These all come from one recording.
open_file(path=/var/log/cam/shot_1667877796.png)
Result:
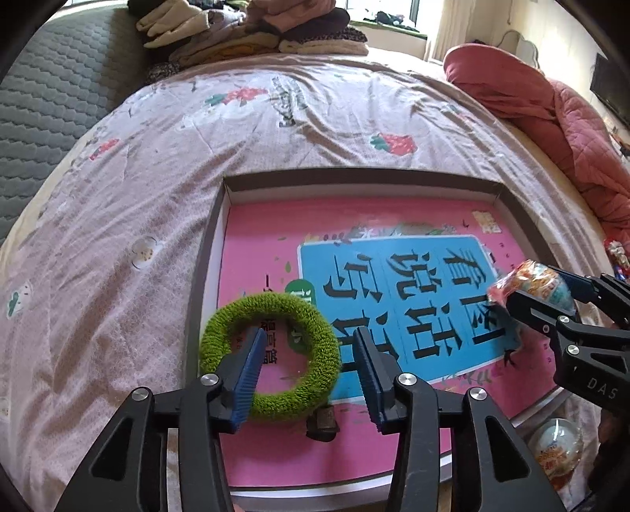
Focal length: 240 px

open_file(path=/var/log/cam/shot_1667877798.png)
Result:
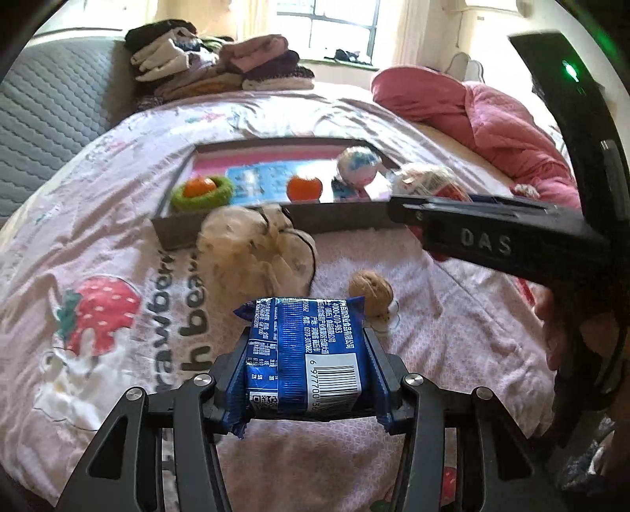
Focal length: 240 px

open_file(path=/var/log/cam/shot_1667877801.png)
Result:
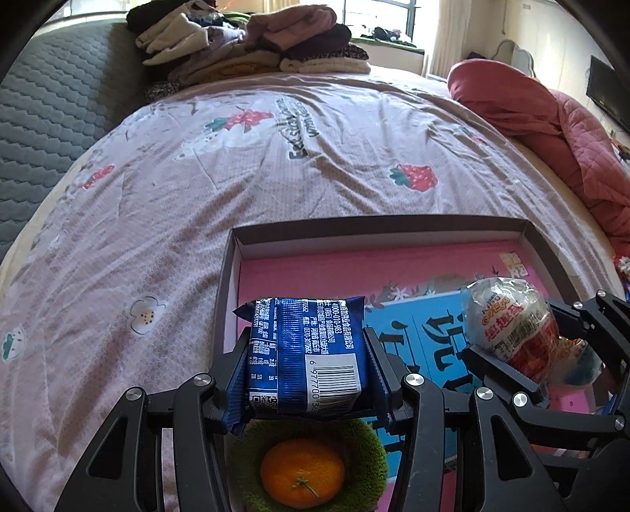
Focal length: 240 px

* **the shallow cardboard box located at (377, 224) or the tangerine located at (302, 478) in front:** tangerine
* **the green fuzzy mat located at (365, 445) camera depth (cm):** 9.4
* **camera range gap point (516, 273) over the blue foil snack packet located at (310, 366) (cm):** 8.4
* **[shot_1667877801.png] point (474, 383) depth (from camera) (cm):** 12.2
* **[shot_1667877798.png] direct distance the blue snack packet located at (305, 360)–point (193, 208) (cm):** 21.4
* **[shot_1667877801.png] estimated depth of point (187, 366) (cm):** 13.2
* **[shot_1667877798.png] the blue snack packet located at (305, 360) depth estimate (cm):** 9.3
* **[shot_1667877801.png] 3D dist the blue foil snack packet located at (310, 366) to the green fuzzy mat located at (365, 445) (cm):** 5.4
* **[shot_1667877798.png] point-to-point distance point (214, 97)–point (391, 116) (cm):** 66.1
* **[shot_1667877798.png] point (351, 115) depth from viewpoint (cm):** 59.6
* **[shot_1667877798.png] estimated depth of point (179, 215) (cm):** 19.7
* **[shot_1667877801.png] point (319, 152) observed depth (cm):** 27.5
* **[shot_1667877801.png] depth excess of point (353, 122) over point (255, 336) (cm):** 24.8
